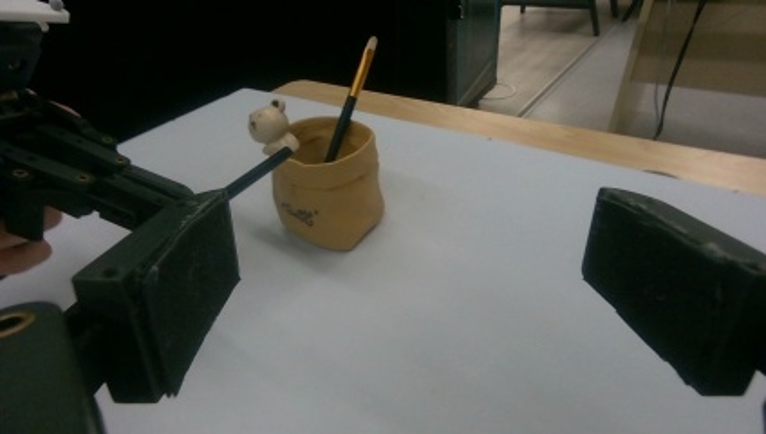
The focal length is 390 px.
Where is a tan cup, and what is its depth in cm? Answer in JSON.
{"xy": [327, 198], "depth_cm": 26.3}
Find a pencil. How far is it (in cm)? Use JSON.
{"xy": [367, 55], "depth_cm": 27.8}
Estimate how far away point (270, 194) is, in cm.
36.7
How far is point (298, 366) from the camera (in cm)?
22.4
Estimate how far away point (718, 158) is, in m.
0.37
